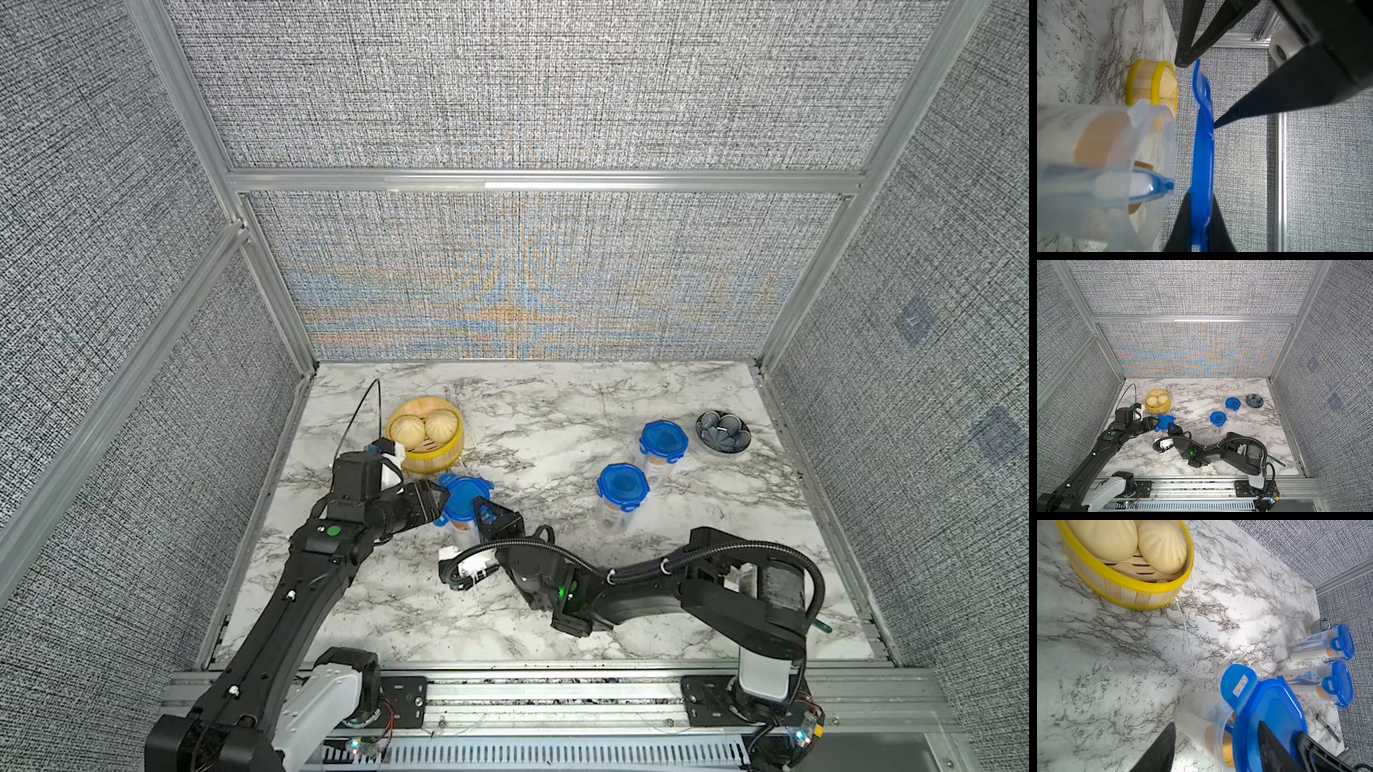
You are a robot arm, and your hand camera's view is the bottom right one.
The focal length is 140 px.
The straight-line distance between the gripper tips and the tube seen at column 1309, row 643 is 16 inches.
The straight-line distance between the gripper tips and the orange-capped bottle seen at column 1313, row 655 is 16 inches.
